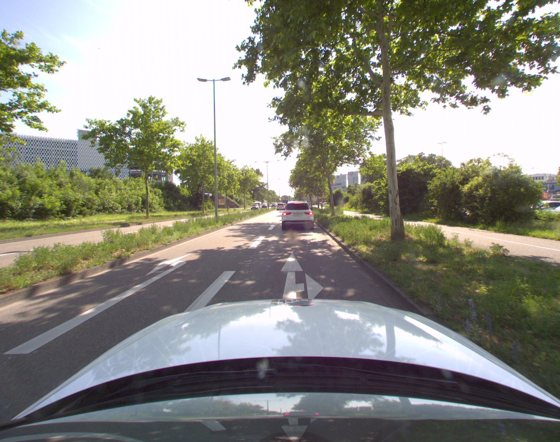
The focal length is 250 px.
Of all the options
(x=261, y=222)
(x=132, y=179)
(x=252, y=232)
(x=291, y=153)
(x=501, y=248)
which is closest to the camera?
(x=501, y=248)

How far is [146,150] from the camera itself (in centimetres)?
2092

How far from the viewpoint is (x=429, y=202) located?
1968 centimetres

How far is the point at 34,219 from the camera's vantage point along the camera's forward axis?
2460 centimetres

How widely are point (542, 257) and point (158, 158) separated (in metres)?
24.7

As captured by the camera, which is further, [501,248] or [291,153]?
[291,153]

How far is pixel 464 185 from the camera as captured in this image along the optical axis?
1664 cm

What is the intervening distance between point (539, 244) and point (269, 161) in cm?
4641

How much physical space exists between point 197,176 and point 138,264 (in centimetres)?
3097

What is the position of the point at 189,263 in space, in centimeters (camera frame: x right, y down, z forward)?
(-231, 107, 666)

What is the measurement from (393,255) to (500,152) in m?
12.6

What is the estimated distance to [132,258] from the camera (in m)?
7.24

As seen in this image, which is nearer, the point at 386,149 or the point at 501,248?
the point at 501,248

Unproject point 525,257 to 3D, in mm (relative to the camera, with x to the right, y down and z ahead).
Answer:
(6153, 906, 6230)

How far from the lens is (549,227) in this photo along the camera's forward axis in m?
10.4

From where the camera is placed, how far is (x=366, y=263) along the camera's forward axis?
5.69 metres

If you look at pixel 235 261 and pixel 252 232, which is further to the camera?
pixel 252 232

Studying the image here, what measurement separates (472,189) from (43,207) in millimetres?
35841

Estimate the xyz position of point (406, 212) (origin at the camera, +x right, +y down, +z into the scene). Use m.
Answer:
(11.80, -0.78, 23.30)

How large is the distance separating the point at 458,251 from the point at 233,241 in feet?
25.5

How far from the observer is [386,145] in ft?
29.3

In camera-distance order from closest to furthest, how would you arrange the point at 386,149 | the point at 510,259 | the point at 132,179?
the point at 510,259 → the point at 386,149 → the point at 132,179

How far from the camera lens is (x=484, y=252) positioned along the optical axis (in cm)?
674
